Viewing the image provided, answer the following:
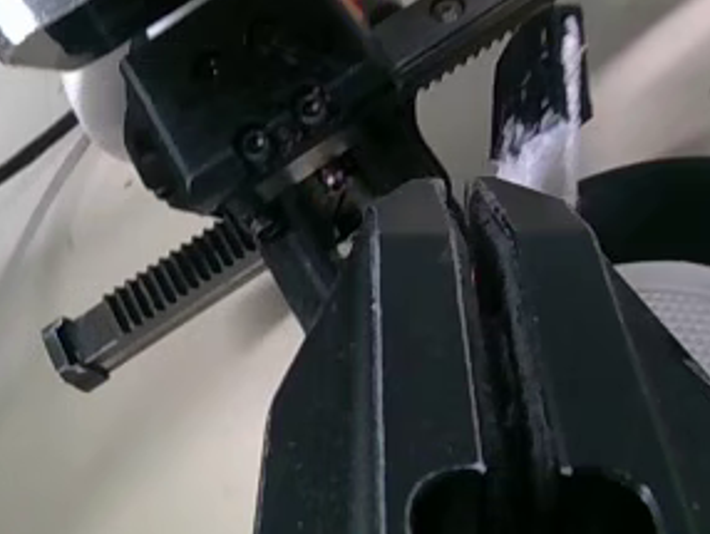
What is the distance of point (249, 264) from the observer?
0.17 m

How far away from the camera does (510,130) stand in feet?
0.47

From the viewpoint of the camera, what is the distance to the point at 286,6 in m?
0.14

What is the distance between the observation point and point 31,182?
0.32 meters

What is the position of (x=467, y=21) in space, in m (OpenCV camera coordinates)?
(0.017, -0.038, 0.146)

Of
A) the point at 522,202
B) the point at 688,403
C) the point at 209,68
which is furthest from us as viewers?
the point at 209,68

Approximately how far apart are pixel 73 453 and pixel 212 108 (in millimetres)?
148

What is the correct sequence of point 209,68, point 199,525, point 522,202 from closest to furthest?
point 522,202 → point 209,68 → point 199,525

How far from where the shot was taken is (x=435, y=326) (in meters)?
0.07

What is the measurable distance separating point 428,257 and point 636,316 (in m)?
0.02

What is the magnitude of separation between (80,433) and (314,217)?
138 mm

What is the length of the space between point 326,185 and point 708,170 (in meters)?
0.07

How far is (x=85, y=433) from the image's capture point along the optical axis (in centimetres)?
25.9

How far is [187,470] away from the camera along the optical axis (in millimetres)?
234

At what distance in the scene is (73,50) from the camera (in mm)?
117

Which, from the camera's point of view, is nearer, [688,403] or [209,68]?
[688,403]

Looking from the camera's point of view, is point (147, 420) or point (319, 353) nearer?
point (319, 353)

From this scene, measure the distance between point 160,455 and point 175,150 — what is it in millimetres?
120

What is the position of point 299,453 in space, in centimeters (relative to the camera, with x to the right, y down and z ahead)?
(-0.4, 1.2, 6.7)

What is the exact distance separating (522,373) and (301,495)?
0.02 metres

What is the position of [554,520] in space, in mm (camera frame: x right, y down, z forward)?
(13, 16, 63)

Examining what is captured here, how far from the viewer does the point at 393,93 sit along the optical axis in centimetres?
14.2
